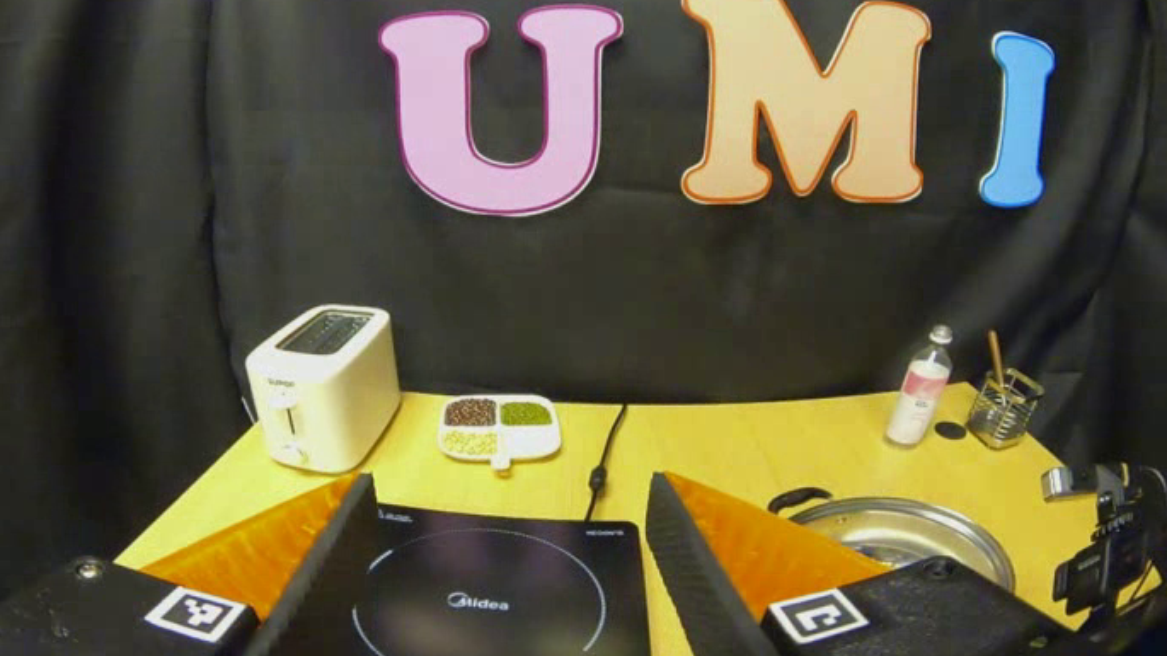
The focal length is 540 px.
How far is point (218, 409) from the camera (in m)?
0.756
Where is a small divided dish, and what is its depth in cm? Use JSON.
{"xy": [494, 431], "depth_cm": 65.3}
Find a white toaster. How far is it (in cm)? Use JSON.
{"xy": [321, 367], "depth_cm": 53.3}
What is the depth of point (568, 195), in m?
0.658
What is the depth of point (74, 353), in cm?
53.5
